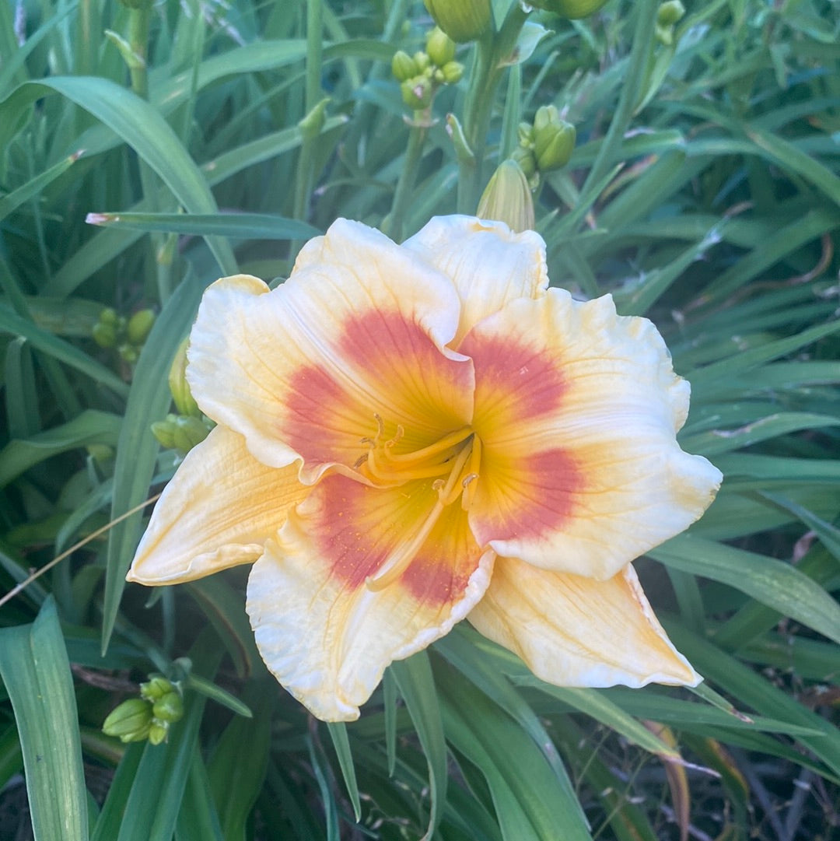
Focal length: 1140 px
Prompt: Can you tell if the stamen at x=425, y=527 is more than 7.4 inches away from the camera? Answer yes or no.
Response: yes

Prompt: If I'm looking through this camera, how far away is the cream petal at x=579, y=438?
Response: 10.1 inches

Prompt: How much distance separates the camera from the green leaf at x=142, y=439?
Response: 13.0 inches

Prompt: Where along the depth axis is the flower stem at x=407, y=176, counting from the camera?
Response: 13.3 inches

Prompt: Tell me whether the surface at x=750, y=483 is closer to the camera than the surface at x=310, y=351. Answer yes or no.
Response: no

